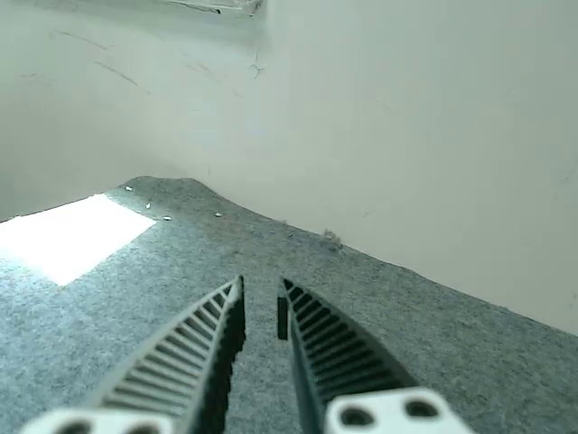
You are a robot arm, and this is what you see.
Has the spot at [514, 199] got more than 30 cm of space between it and the camera? Write 1 for yes and 0 for no.
1
Please tell me whether the spot at [237, 32] or the spot at [568, 311] is farther from the camera.
spot at [237, 32]
What distance separates the spot at [396, 20] from the camera (cm)? Number only.
40.4
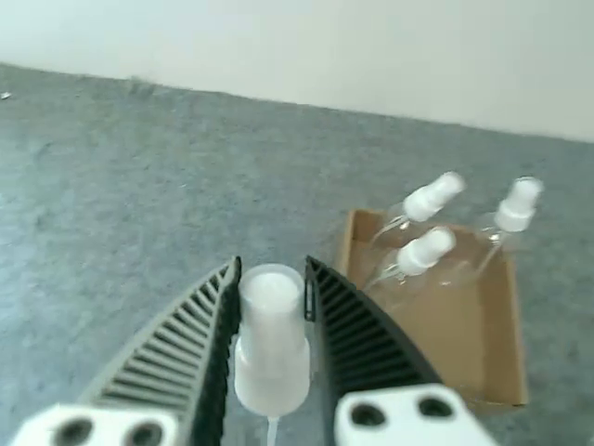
Has the spot at [327, 241] got more than 60 cm of space between it and the camera? Write 1 for yes and 0 for no.
0
What distance separates the spot at [274, 256] from the camera (cm)? Number only.
45.3
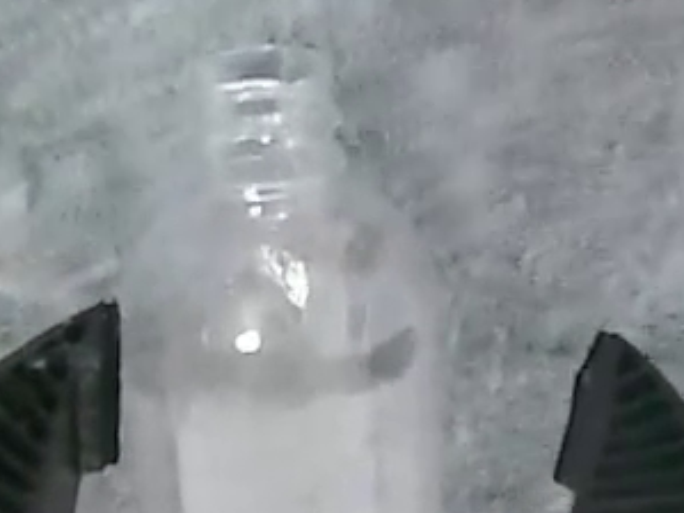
Has the spot at [229, 317] got more than 7.2 cm of space between it and the camera? Write 1 for yes and 0 for no.
1
What distance separates the spot at [154, 129] from the camera (cm)? Number only.
14.0
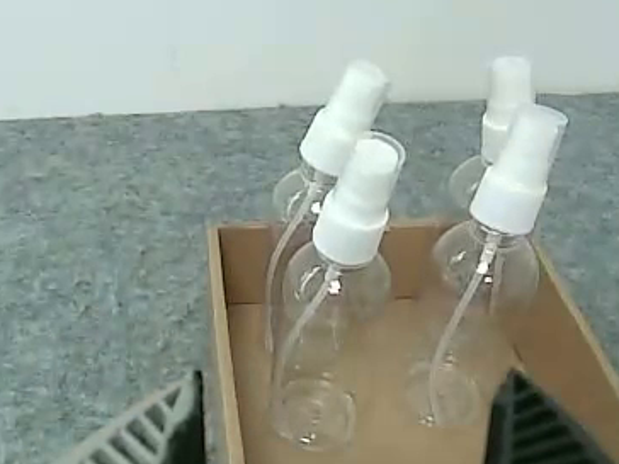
Has the spot at [133, 140] got more than 30 cm of space between it and the camera? Write 1 for yes and 0 for no.
1
What distance separates the spot at [135, 67] from the camera (cm)? Number only.
51.3
